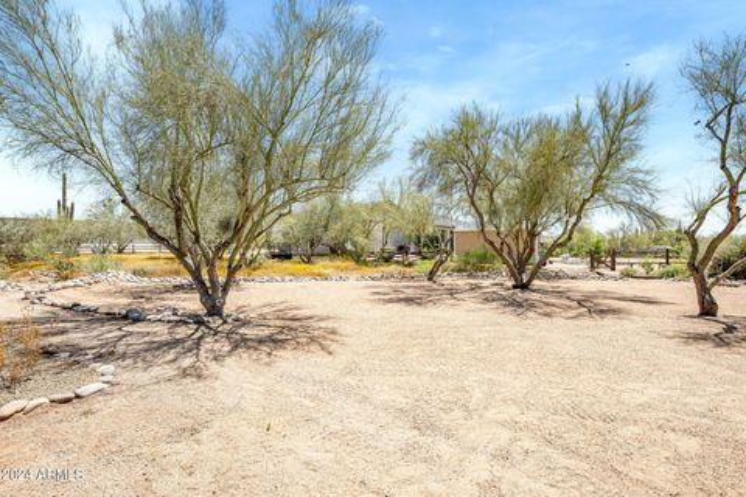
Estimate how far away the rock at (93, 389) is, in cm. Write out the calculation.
Edge pixels: (75, 394), (108, 383)
True size ≈ 35.0 cm
Apparent size = √((108 − 75)² + (394 − 383)²) = 35 px
Focal length ≈ 440 px
Depth = focal length × true size / apparent size = 440 × 35.0 / 35 = 440.0 cm
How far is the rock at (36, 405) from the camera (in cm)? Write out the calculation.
Edge pixels: (22, 412), (49, 400)
True size ≈ 27.6 cm
Apparent size = √((49 − 22)² + (412 − 400)²) = 30 px
Depth = focal length × true size / apparent size = 440 × 27.6 / 30 = 404.8 cm
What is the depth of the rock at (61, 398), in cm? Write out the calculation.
Edge pixels: (49, 400), (75, 396)
True size ≈ 25.2 cm
Apparent size = √((75 − 49)² + (400 − 396)²) = 26 px
Depth = focal length × true size / apparent size = 440 × 25.2 / 26 = 426.5 cm
